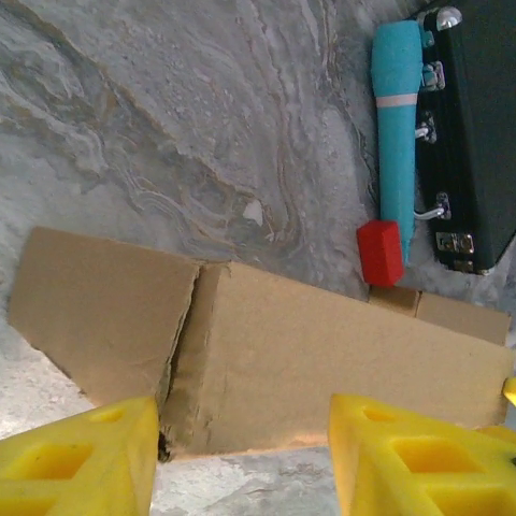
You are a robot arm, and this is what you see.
**To move the black case seen at column 479, row 155 away from the middle of the image, do I slide it right or left?**
right

**If I widen the canvas only on the side where the blue tube lies relative to the gripper, do I extend the left or right edge?**
right

**If the picture were mirrored top-to-bottom, would the red block seen at column 378, row 235 then sit nearer the top edge than the blue tube?**
yes

